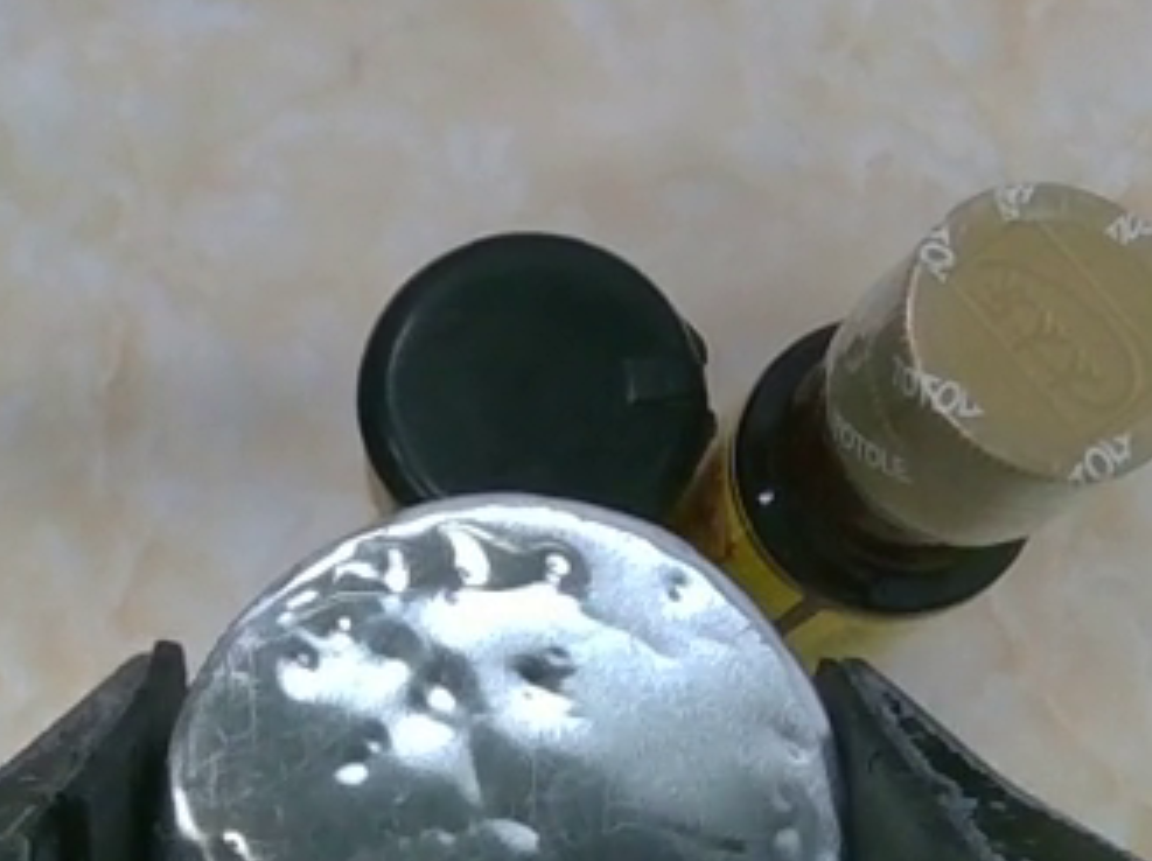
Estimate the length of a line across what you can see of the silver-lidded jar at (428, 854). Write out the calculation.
Physical size ≈ 5.2 cm
Edge pixels: (159, 854), (838, 854)
Size in pixels = 838 - 159 = 679 px
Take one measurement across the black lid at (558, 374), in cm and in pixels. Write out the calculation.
Physical size ≈ 4.0 cm
Edge pixels: (363, 364), (705, 383)
Size in pixels = √((705 - 363)² + (383 - 364)²) = 343 px
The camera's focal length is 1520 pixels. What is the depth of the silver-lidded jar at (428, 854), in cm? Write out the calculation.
Depth = focal length × physical size / size in pixels = 1520 × 5.2 / 679 = 11.6 cm
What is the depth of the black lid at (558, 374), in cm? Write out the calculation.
Depth = focal length × physical size / size in pixels = 1520 × 4.0 / 343 = 17.7 cm
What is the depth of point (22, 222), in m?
0.283
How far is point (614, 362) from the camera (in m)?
0.176
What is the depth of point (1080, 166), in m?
0.305
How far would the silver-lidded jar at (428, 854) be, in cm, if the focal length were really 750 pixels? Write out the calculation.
Depth = focal length × physical size / size in pixels = 750 × 5.2 / 679 = 5.7 cm
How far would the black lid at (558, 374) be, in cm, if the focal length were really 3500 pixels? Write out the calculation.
Depth = focal length × physical size / size in pixels = 3500 × 4.0 / 343 = 40.8 cm
